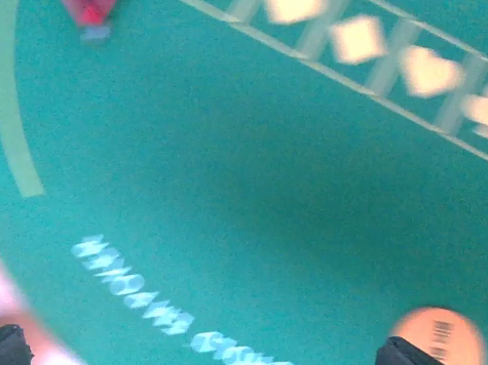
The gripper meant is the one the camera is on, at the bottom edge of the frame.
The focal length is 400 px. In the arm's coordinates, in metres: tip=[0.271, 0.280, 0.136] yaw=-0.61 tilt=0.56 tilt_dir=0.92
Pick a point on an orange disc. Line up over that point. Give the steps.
Orange disc: pixel (440, 331)
Where the gripper would land: (202, 300)
Gap right in the image ≈ 0.130 m
Gap up in the image ≈ -0.017 m
Image right, in the arm's axes = (cos(yaw), sin(yaw)) = (cos(-0.61), sin(-0.61)) = (0.820, -0.573)
Image up, in the arm's axes = (-sin(yaw), cos(yaw)) = (0.573, 0.820)
Move = gap right · image right + gap up · image up = 0.130 · (0.820, -0.573) + (-0.017) · (0.573, 0.820) = (0.097, -0.088) m
Target = tip + move = (0.271, 0.280) + (0.097, -0.088) = (0.368, 0.192) m
Length of the move = √(0.097² + (-0.088)²) = 0.131 m
Lined up already (within 0.02 m)? 0.131 ≥ 0.02, so no
